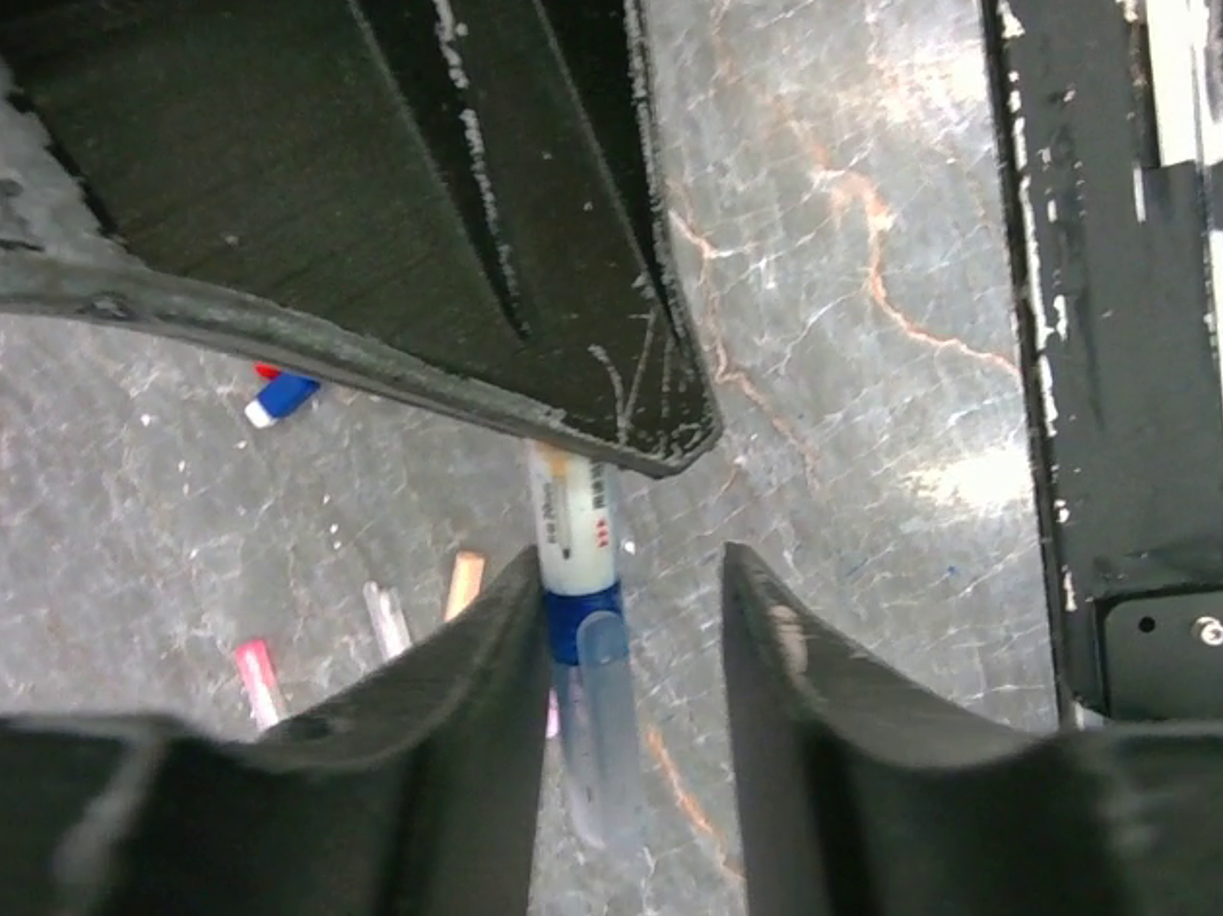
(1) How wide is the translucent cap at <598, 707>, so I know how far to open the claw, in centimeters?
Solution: 1.2
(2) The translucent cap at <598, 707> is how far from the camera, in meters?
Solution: 0.119
